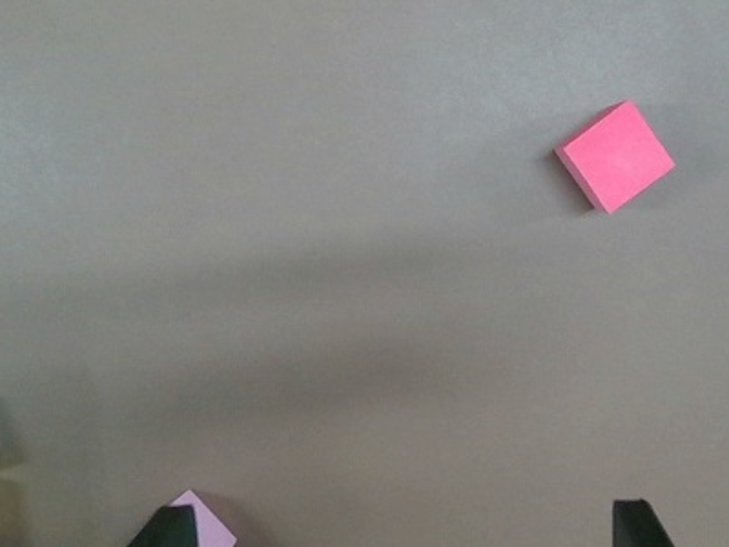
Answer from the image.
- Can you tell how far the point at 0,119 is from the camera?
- Maybe 604 mm.
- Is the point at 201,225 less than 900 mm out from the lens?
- Yes.
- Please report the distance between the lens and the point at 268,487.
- Maybe 629 mm.
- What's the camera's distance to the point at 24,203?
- 614 mm or so.
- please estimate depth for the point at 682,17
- Somewhere near 513 mm.
